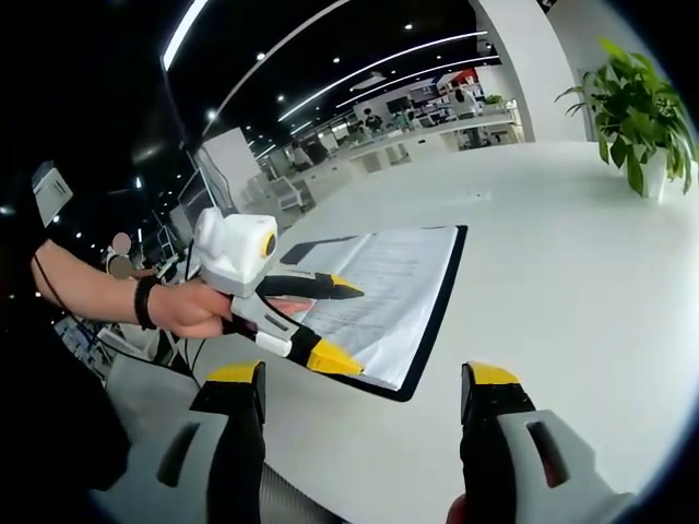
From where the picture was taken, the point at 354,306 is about 0.32 metres away.
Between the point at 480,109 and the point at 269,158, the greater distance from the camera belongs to the point at 269,158.
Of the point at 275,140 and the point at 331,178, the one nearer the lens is the point at 331,178.
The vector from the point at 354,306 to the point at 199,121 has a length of 4.69 metres.
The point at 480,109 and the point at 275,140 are 4.38 metres apart.
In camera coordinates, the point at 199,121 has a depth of 2.83 metres.
